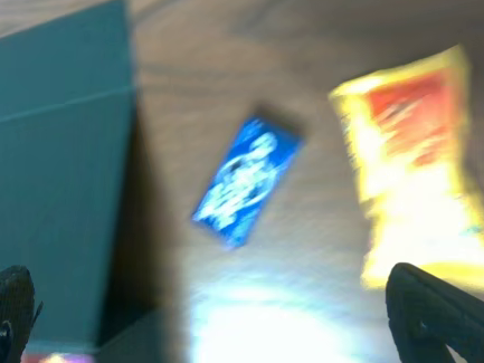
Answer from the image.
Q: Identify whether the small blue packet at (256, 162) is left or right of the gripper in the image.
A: Right
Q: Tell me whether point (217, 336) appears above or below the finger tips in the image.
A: Below
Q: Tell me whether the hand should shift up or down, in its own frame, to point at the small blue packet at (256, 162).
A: Down
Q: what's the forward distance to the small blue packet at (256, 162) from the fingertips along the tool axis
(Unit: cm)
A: 13.5 centimetres
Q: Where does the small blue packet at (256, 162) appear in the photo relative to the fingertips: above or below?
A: Above
